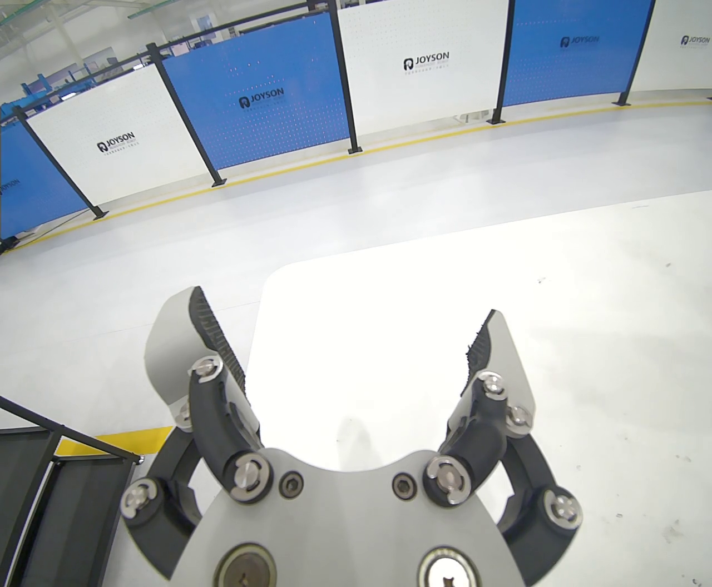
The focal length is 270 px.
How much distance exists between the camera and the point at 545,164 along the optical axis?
1.88 m

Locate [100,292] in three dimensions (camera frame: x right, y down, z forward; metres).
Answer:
(-1.721, -0.063, 1.774)

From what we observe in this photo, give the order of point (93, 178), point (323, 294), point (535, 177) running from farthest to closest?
point (93, 178)
point (535, 177)
point (323, 294)

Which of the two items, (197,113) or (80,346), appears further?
(197,113)

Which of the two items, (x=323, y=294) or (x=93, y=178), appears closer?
(x=323, y=294)

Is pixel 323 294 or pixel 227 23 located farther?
pixel 227 23

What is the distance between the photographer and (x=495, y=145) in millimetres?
2222

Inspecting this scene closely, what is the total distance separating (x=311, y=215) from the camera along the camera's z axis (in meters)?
1.96

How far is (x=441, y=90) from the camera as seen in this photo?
91.20 inches

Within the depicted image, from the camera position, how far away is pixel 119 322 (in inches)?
59.99

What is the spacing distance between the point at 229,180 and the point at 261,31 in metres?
1.28

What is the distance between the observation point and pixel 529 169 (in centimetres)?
186.8

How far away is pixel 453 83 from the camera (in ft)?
7.48

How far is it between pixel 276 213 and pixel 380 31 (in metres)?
1.65

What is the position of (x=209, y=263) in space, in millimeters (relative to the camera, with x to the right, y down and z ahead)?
(-921, -251, 1775)

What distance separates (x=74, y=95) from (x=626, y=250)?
11.528ft

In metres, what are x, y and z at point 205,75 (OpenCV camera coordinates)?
(-1.144, -1.830, 2.034)

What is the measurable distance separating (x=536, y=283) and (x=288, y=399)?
338 millimetres

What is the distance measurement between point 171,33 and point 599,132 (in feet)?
12.32

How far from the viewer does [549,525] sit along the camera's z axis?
0.06 metres

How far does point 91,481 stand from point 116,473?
0.366ft

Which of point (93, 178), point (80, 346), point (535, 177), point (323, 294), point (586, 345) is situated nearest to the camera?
point (586, 345)

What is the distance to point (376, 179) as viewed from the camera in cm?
215.5
